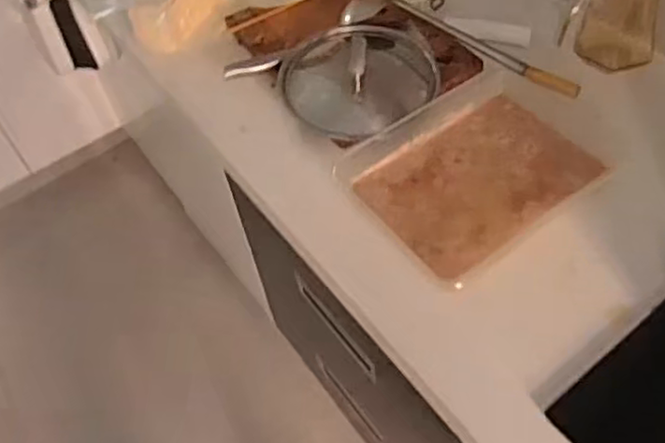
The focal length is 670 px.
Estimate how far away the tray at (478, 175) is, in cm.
85.4
